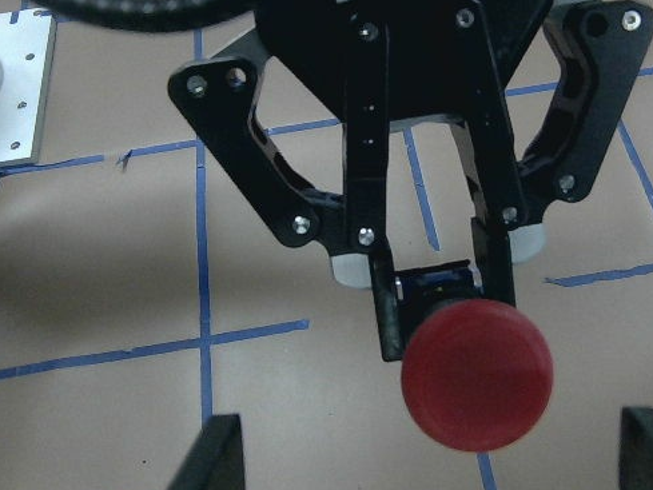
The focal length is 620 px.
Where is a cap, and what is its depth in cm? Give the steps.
Position in the image: (476, 374)
Edge pixels: (477, 299), (477, 453)
Size in pixels = 453 - 299 = 154 px
True size ≈ 4.3 cm
Distance from the camera = focal length × true size / size in pixels = 620 × 4.3 / 154 = 17.3 cm
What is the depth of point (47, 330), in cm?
61.4
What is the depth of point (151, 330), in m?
0.609
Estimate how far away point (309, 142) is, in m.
0.712
